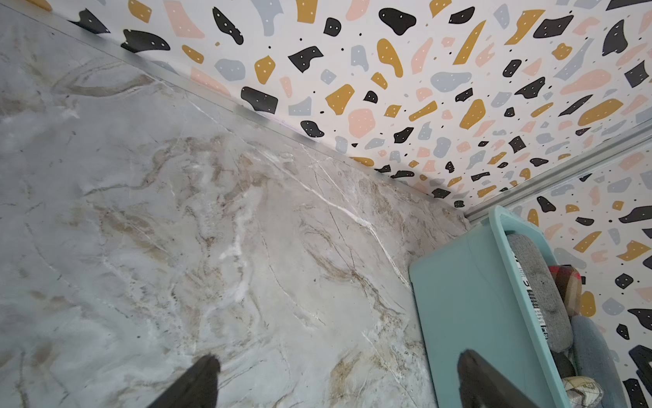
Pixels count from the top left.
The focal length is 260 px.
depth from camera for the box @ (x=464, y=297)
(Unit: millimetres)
Around 355 millimeters.
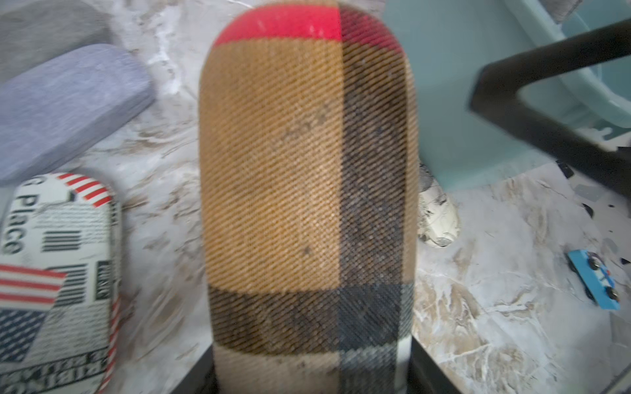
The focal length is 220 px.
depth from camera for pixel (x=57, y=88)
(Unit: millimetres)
Around 191 millimeters.
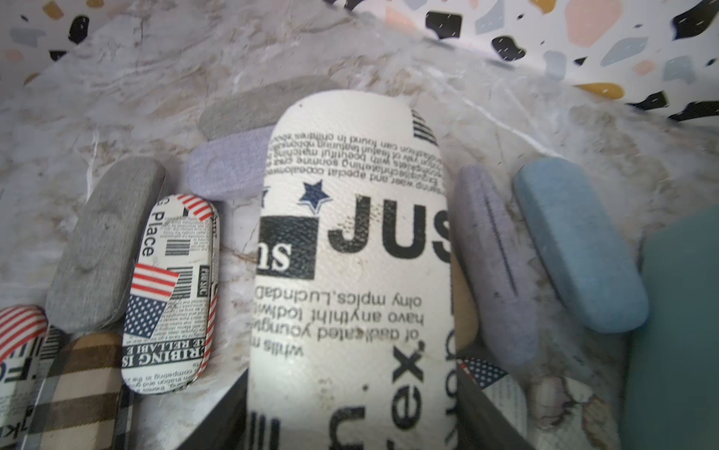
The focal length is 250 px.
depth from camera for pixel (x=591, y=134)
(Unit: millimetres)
Around 306 millimeters.
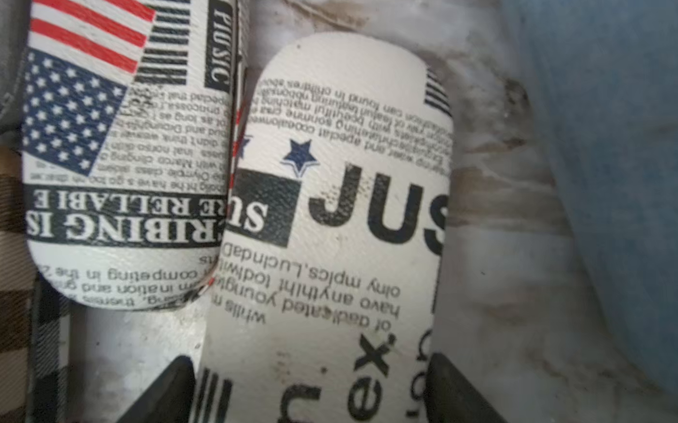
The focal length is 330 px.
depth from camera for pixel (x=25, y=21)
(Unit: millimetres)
Around 97 millimeters.
